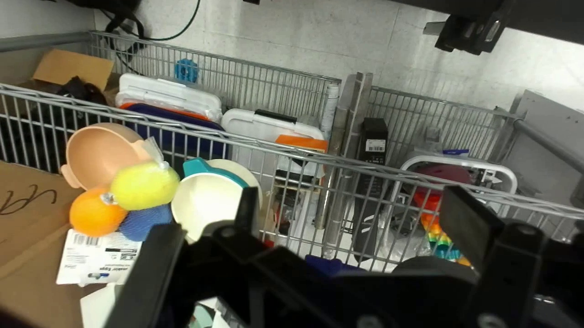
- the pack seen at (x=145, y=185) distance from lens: 41.9 cm.
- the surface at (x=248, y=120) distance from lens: 91.1 cm.
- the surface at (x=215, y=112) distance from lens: 91.5 cm.
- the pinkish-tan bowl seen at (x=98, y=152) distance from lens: 51.2 cm.
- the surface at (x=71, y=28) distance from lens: 103.2 cm.
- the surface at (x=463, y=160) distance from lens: 89.0 cm.
